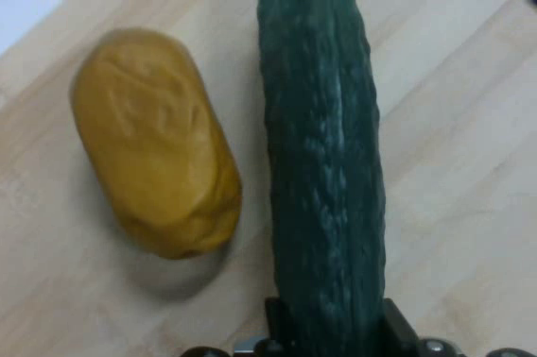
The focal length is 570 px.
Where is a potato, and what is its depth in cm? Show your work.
Position in the image: (155, 142)
Opposite edges: (95, 169), (217, 119)
Size in pixels = sqrt((217 - 95)**2 + (169 - 119)**2) = 132 px
Physical size ~ 4.6 cm
Distance = focal length * physical size / size in pixels = 570 * 4.6 / 132 = 19.9 cm
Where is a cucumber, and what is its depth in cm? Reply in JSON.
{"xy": [324, 189], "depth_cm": 15.4}
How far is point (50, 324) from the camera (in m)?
0.24
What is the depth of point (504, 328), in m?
0.23
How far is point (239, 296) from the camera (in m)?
0.24
